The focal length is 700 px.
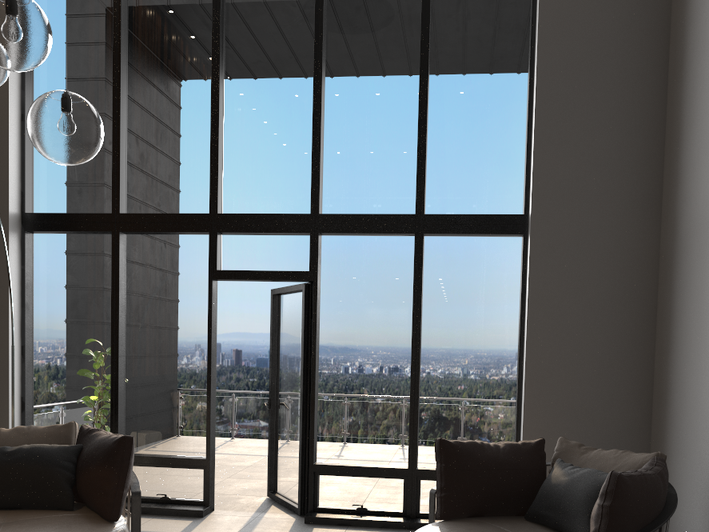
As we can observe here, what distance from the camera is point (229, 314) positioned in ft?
78.6

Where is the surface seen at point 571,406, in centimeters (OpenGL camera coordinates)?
(166, -106, -521)

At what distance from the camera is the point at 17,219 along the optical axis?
6208mm

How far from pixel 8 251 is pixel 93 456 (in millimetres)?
2674

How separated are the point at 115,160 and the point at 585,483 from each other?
461 centimetres

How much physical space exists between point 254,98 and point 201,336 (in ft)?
6.65

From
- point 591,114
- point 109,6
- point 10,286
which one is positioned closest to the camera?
point 10,286

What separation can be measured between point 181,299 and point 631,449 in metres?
3.86

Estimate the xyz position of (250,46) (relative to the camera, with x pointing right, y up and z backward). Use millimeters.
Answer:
(-856, 1781, -6225)

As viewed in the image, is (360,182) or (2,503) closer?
(2,503)

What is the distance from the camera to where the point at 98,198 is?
247 inches

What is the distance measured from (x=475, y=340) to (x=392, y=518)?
5.24 feet

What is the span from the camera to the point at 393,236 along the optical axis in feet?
19.2

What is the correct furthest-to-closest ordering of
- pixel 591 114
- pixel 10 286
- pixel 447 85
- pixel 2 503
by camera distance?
pixel 447 85
pixel 591 114
pixel 10 286
pixel 2 503

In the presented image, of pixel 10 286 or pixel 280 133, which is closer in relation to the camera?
pixel 10 286

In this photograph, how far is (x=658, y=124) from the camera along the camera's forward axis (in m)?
5.38

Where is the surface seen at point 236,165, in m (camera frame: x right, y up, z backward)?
(-0.99, 0.82, -6.13)

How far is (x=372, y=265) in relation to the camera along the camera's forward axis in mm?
5850

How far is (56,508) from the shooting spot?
4.06 metres

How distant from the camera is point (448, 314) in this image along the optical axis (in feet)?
18.7

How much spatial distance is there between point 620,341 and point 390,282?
1.86 meters

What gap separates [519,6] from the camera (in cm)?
592

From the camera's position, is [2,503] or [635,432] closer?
[2,503]
